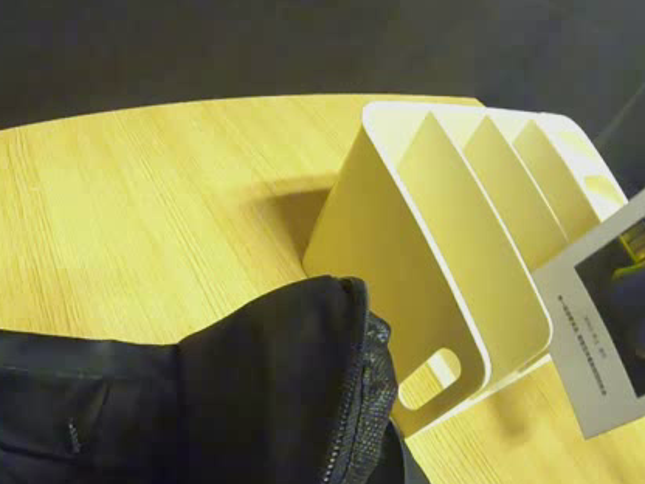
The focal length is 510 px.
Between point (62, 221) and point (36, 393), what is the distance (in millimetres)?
232

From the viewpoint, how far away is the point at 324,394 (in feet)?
0.398

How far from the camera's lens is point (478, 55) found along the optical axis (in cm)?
75.6

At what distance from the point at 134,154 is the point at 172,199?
9.4 cm

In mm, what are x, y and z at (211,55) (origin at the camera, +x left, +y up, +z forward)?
(127, 263, 558)

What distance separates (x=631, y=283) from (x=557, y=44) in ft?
2.328

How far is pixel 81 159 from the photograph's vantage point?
0.507 metres

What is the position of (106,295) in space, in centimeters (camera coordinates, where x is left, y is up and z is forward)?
(18.7, -4.9, 39.9)

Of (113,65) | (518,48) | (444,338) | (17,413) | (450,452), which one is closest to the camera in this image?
(17,413)

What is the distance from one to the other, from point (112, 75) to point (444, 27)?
1.533 ft

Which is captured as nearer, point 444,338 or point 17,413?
point 17,413

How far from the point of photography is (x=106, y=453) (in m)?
0.268

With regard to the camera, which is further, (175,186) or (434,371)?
(175,186)

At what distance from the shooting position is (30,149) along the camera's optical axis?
19.50 inches

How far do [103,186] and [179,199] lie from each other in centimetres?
8.4

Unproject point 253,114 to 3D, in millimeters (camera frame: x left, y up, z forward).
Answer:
(90, 201, 658)

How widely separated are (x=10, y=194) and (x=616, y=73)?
123.8 centimetres

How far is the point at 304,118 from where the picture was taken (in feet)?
2.250

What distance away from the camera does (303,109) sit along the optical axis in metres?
0.704

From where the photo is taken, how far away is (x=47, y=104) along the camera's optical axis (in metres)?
0.500

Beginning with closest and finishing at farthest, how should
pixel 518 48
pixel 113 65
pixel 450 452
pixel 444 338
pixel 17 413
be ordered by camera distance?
pixel 17 413, pixel 444 338, pixel 450 452, pixel 113 65, pixel 518 48

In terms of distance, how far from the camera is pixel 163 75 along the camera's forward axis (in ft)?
1.823

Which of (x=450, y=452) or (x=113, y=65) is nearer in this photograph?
(x=450, y=452)
